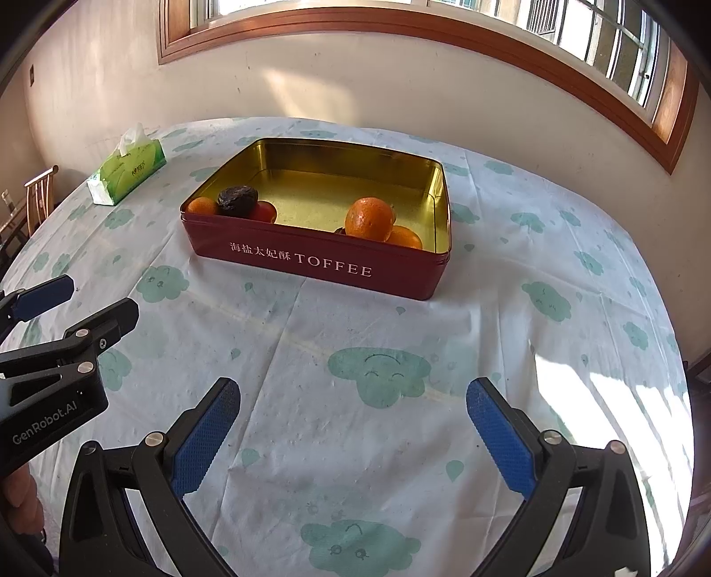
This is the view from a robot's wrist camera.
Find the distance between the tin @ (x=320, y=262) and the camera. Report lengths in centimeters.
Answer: 21.0 centimeters.
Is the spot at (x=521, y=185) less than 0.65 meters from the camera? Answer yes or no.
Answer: Yes.
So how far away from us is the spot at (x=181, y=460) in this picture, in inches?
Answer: 2.0 inches.
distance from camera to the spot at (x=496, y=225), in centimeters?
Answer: 29.7 centimeters.
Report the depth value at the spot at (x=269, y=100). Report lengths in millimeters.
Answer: 554 millimeters.
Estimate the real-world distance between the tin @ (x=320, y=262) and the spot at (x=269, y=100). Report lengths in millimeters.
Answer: 637 millimeters.
